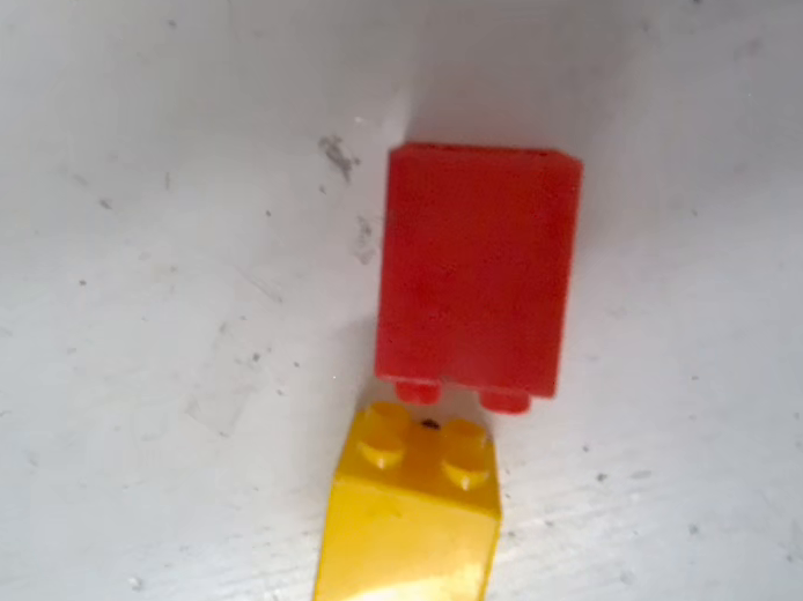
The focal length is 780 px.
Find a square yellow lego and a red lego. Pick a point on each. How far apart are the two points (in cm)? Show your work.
Square yellow lego: pixel (409, 544), depth ≈ 14.4 cm
Red lego: pixel (478, 227), depth ≈ 13.0 cm
Gap across the image ≈ 5.5 cm
Depth gap = 14.4 - 13.0 = 1.4 cm
Distance = √(gap across the image² + depth gap²) = √(5.5² + 1.4²) = 5.7 cm
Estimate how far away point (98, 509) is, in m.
0.192
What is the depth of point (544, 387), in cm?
13.3
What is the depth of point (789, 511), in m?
0.160
